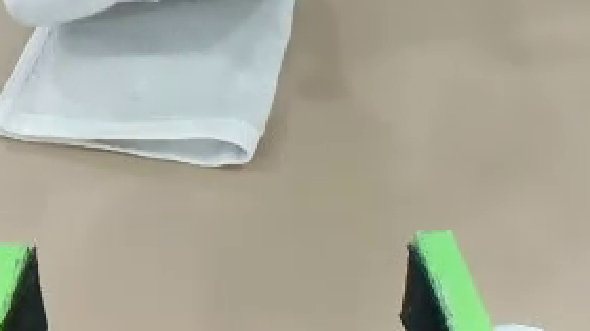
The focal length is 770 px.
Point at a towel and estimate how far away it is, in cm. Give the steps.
Position in the image: (163, 70)
Edge pixels: (7, 7), (290, 37)
Apparent span = √((290 − 7)² + (37 − 7)²) = 285 px
Physical span ≈ 19.1 cm
Distance from the camera = focal length × physical span / apparent span = 770 × 19.1 / 285 = 51.6 cm
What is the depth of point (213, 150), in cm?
45.8
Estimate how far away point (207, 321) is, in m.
0.381
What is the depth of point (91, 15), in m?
0.545
